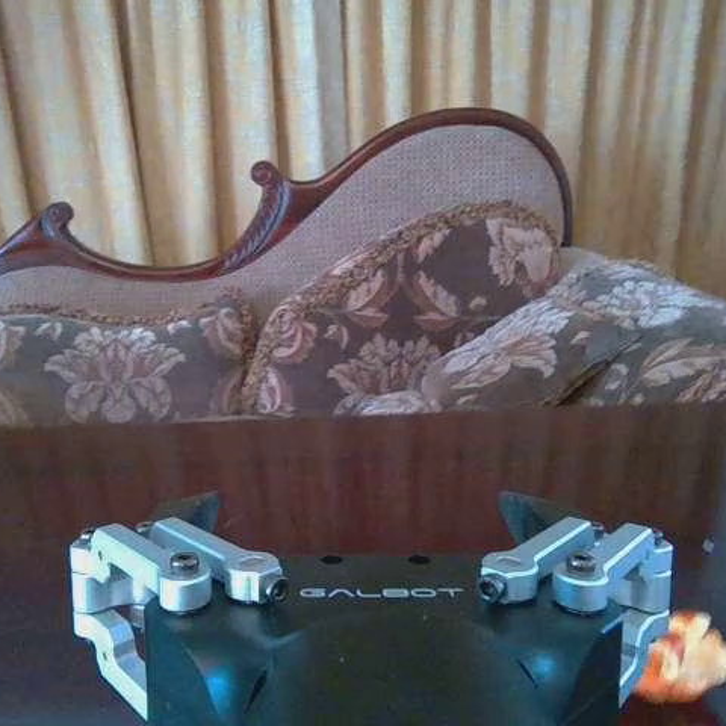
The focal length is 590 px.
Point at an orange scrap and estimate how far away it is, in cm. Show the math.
Pixel: (685, 660)
Opposite edges: (643, 699), (722, 635)
Size in the image = sqrt((722 - 643)^2 + (699 - 635)^2) = 102 px
Real size: about 4.1 cm
Distance = focal length * real size / size in the image = 590 * 4.1 / 102 = 23.7 cm
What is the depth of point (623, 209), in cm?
214.9
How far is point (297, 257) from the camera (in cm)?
156.8
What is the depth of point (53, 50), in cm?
191.3
